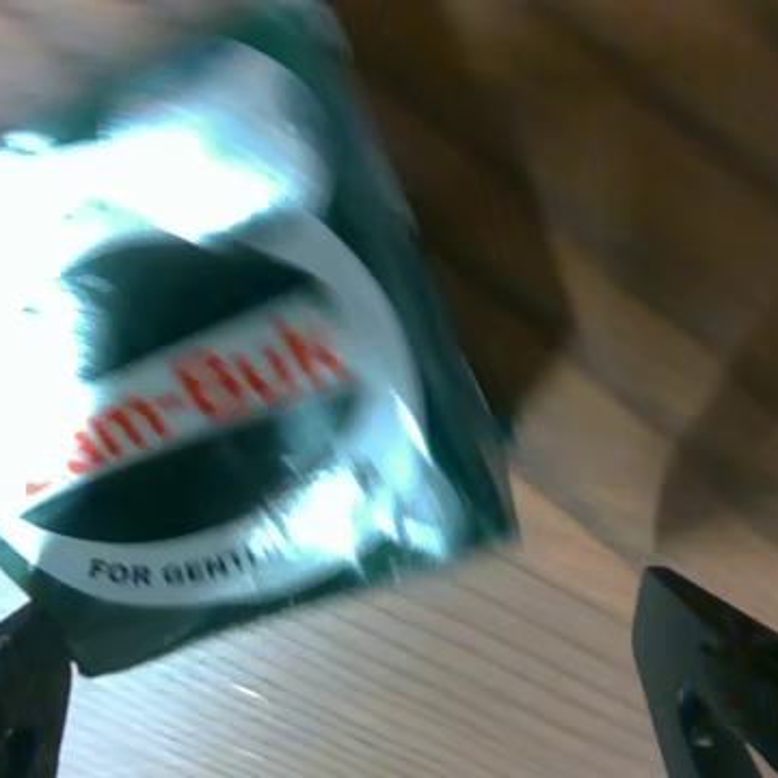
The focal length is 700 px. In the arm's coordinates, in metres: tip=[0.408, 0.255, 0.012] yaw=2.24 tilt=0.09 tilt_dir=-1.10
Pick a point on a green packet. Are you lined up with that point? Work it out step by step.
Green packet: at (132, 331)
Where the gripper would land: (341, 555)
Offset right in the picture ≈ -0.020 m
Offset up in the picture ≈ 0.045 m
Picture right, in the arm's axes = (cos(yaw), sin(yaw)) = (cos(2.24), sin(2.24)) = (-0.620, 0.784)
Picture up, in the arm's axes = (-sin(yaw), cos(yaw)) = (-0.784, -0.620)
Move = offset right · picture right + offset up · picture up = -0.020 · (-0.620, 0.784) + 0.045 · (-0.784, -0.620) = (-0.023, -0.044) m
Target = tip + move = (0.408, 0.255) + (-0.023, -0.044) = (0.385, 0.211) m
Distance to move = √((-0.023)² + (-0.044)²) = 0.050 m
Lined up (within 0.02 m)? 0.050 ≥ 0.02, so no
